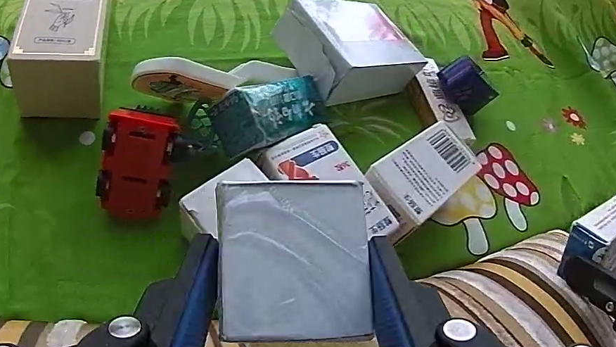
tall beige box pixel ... [60, 35]
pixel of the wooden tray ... Not found.
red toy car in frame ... 1.
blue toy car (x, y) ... Not found.
